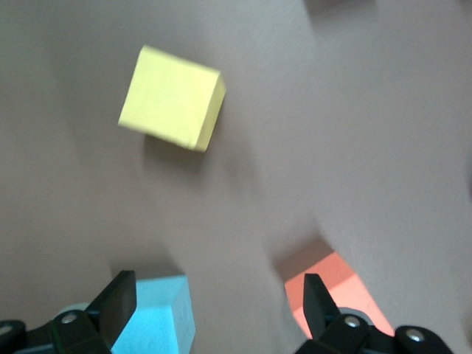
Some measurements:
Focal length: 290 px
1. How far up or down in the gripper frame must the TCP shift to be aligned with the yellow block at pixel (x=172, y=96) in centimetres? Format: JSON Positive means down.
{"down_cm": -12.0}
2. Determine whether the gripper is lined up with the teal-blue block at pixel (x=159, y=313) to a tolerance of 3 cm. Format: JSON
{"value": false}
3. How much reach is still needed along the approach axis to get level with the yellow block at pixel (x=172, y=96) in centimetres? Format: JSON
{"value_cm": 6.4}
4. How far is the orange block at pixel (x=335, y=287) from where the fingertips are in centimetres? Format: JSON
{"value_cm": 10.4}
